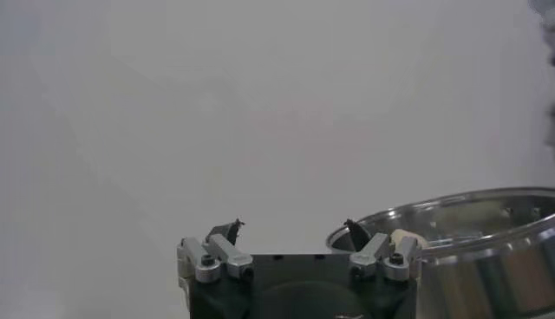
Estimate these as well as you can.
Question: Can you see whether the spot at 476,261 or the spot at 438,166 is farther from the camera? Use a full sentence.
Answer: Of the spot at 476,261 and the spot at 438,166, the more remote from the camera is the spot at 438,166.

Question: The spot at 5,225 or the spot at 428,291, which one's closer? Use a full sentence.
Answer: Of the spot at 428,291 and the spot at 5,225, the shallower in depth is the spot at 428,291.

Question: Depth to the spot at 405,189, please. Answer in cm. Use a full sentence.
Answer: In camera coordinates, the spot at 405,189 has a depth of 69.8 centimeters.

Question: Estimate how far from the lens the spot at 427,117 is. Answer in cm. Use a full sentence.
Answer: Measured from the camera, the spot at 427,117 is 71.3 centimeters away.

Question: Let me know the depth of the spot at 82,200. Answer in cm. Use a full sentence.
Answer: Along the camera's viewing axis, the spot at 82,200 is 66.2 centimeters out.

